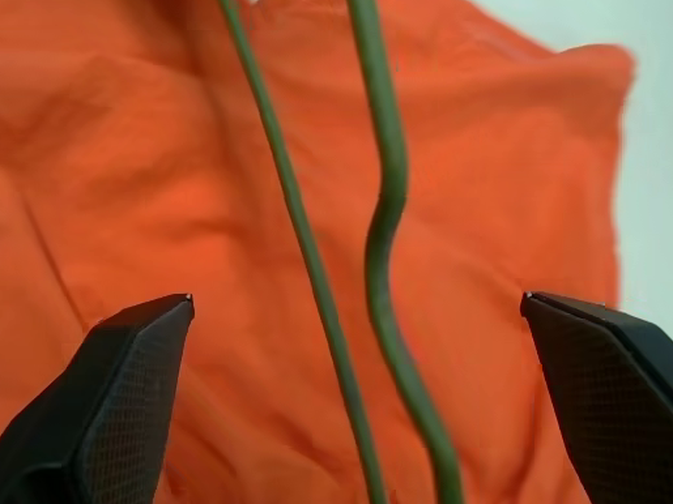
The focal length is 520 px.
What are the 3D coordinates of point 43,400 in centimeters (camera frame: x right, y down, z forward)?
(-3.7, 1.9, 6.2)

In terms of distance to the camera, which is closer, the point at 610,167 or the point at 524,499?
the point at 524,499

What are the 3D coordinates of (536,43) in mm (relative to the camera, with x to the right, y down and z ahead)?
(125, -131, 331)

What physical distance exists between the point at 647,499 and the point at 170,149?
0.161 metres

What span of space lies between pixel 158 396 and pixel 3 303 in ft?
0.279

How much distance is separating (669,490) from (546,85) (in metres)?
0.293

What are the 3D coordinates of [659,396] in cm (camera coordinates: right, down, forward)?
(4.0, 1.8, 6.5)

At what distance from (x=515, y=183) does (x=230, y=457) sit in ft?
0.665

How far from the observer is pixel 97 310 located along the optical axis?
152mm

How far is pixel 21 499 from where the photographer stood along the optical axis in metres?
0.052

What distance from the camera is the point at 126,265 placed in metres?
0.161

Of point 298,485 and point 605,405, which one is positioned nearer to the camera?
point 605,405

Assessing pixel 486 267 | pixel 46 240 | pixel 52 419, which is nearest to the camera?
pixel 52 419

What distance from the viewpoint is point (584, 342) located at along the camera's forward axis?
0.270ft

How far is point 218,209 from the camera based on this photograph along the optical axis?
0.181m

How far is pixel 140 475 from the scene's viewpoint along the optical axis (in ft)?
0.231

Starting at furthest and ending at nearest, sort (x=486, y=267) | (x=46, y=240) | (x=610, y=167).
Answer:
1. (x=610, y=167)
2. (x=486, y=267)
3. (x=46, y=240)

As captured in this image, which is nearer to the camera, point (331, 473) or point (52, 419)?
point (52, 419)

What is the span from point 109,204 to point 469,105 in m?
0.198

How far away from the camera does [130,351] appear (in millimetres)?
69

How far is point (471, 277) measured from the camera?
23.2cm

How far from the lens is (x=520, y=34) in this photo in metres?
0.328

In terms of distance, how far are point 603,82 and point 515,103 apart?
7.6 centimetres
